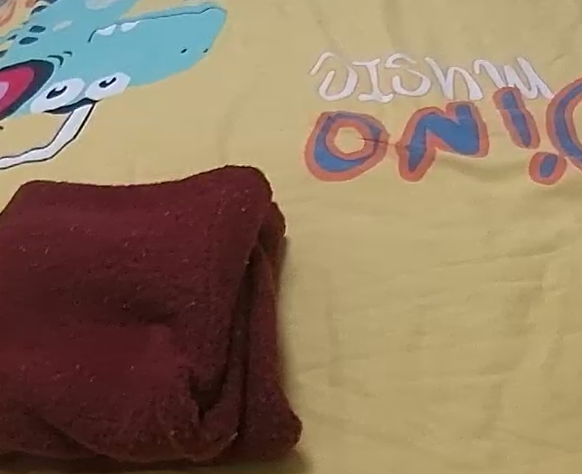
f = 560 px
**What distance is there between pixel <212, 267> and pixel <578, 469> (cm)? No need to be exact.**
25 cm

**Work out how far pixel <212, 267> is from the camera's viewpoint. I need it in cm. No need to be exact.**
32 cm

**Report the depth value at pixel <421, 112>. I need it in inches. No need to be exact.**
22 in

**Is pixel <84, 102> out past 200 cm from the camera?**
No

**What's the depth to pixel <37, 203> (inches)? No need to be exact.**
17 in

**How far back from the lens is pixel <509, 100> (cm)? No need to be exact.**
57 cm

